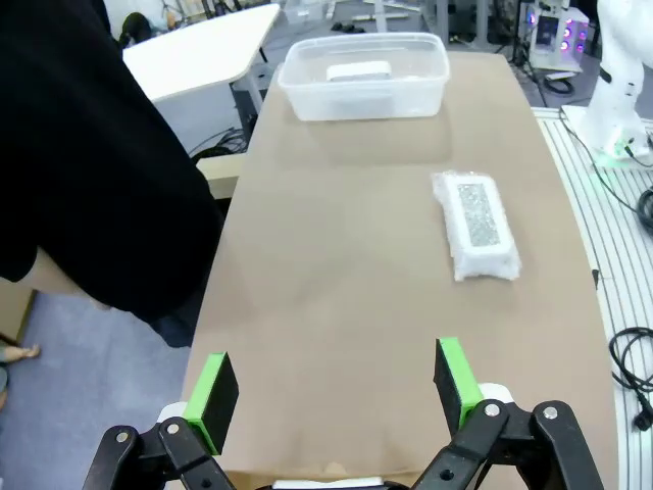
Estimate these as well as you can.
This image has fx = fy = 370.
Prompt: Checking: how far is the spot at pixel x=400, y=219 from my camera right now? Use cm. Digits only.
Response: 57.0

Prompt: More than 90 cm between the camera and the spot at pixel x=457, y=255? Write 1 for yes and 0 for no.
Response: 0

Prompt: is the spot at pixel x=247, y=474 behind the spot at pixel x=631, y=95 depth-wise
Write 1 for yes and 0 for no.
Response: 0

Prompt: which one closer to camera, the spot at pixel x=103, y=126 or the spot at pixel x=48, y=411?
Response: spot at pixel x=103, y=126

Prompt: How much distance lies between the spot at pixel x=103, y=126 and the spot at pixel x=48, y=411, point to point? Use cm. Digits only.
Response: 179.8

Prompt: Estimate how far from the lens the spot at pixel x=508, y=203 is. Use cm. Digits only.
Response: 55.5

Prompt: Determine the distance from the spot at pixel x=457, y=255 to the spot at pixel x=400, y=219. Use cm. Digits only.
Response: 12.2

